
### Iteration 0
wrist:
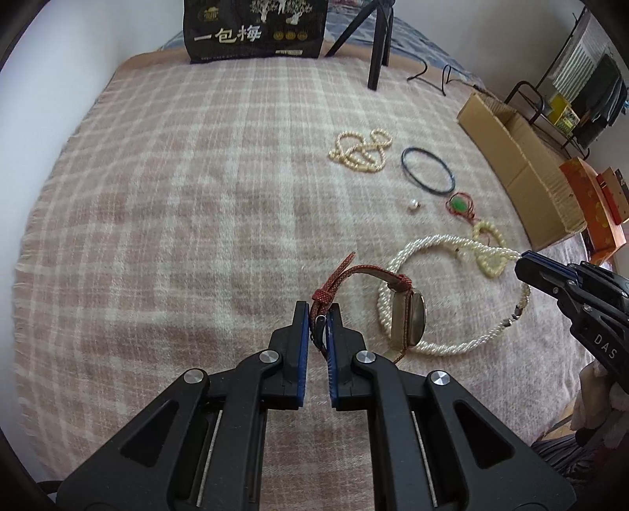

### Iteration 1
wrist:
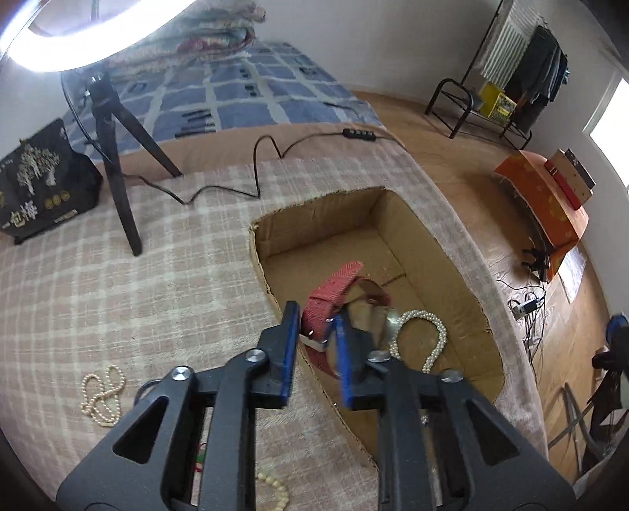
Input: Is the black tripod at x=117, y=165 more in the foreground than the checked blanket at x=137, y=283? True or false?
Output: True
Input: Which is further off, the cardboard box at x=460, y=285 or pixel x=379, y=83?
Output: pixel x=379, y=83
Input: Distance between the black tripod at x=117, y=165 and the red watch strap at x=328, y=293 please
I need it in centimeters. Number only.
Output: 24.2
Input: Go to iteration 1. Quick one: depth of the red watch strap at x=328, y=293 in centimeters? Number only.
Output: 11.0
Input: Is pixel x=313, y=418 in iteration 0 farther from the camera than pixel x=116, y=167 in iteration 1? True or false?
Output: False
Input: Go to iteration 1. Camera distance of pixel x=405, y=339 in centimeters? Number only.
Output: 23.1
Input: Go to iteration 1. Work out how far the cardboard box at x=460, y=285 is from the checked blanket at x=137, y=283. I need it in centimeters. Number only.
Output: 34.1
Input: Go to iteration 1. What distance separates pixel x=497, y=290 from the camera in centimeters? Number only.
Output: 28.7
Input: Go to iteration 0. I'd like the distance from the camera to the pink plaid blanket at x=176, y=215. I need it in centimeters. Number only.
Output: 17.5
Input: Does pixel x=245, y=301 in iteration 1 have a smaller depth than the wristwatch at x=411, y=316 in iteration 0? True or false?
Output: False
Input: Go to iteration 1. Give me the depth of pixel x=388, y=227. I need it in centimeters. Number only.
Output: 28.1
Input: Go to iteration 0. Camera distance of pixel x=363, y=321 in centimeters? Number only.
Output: 16.7
